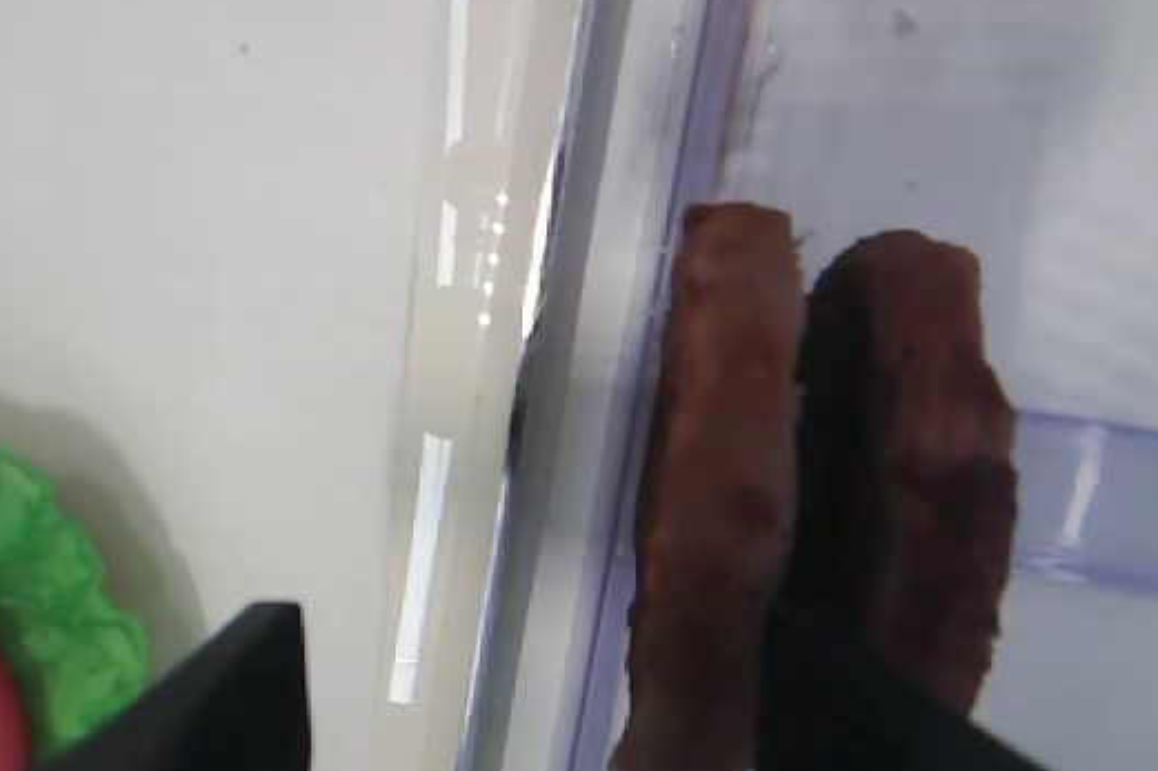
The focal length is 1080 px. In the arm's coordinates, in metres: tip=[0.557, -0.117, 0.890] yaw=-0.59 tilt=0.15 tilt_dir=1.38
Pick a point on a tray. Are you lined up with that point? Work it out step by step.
Tray: pixel (465, 398)
Where the gripper would land: (558, 451)
Gap right in the picture: about -0.018 m
Gap up in the picture: about 0.011 m
Picture right, in the arm's axes = (cos(yaw), sin(yaw)) = (cos(-0.59), sin(-0.59)) = (0.831, -0.556)
Picture up, in the arm's axes = (-sin(yaw), cos(yaw)) = (0.556, 0.831)
Move = gap right * picture right + gap up * picture up = -0.018 * (0.831, -0.556) + 0.011 * (0.556, 0.831) = (-0.009, 0.019) m
Goal = tip + move = (0.557, -0.117) + (-0.009, 0.019) = (0.548, -0.098) m
Length of the move = sqrt((-0.009)^2 + 0.019^2) = 0.021 m
Lined up (within 0.02 m)? 0.021 >= 0.02, so no
